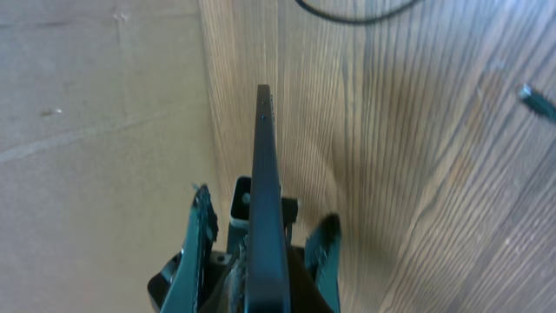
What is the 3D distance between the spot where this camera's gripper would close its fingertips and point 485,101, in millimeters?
246

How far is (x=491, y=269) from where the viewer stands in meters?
0.293

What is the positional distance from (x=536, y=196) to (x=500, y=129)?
6.7 cm

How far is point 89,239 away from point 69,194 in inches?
3.50

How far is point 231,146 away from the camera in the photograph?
1.693 feet

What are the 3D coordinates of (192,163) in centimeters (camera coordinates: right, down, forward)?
(-15.7, 1.4, 53.3)

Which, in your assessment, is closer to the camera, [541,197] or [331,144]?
[541,197]

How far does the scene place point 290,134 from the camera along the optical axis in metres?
0.407

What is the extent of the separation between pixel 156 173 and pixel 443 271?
0.442 meters

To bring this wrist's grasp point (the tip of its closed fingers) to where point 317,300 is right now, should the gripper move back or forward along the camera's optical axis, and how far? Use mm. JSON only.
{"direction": "back", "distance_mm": 35}

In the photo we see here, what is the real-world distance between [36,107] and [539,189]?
0.521 metres

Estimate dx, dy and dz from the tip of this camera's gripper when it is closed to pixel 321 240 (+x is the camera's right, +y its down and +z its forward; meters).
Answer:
(0.027, 0.015, 0.072)

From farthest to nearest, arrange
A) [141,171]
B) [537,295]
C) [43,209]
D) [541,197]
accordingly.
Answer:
[141,171], [43,209], [537,295], [541,197]

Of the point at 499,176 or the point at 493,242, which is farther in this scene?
the point at 493,242

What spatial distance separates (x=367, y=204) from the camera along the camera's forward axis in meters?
0.366

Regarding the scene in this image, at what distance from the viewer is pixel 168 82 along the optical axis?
17.30 inches

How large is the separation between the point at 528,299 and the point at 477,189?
12.5 cm

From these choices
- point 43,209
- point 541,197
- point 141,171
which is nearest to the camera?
point 541,197

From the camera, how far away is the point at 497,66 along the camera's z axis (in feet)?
0.742

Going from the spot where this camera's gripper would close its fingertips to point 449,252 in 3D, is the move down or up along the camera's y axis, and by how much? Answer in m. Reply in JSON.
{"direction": "down", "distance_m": 0.075}

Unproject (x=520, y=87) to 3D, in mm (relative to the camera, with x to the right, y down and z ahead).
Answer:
(195, -54, 222)

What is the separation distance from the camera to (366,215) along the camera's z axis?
0.374 metres

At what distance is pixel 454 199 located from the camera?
29.0 centimetres

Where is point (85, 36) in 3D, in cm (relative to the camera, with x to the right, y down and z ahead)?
(-23.0, -14.4, 33.8)

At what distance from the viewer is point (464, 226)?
0.965 ft

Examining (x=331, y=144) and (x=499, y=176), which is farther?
(x=331, y=144)

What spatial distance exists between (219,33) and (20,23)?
0.747ft
